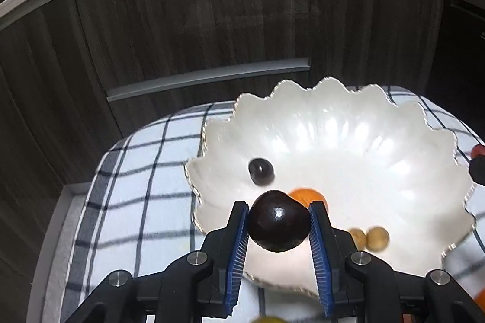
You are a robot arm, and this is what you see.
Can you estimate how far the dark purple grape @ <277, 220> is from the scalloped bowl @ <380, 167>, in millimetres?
240 mm
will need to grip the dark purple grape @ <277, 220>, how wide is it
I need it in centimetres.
2.7 cm
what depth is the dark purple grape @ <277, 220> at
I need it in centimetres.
10.7 cm
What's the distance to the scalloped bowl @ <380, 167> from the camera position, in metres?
0.310 m
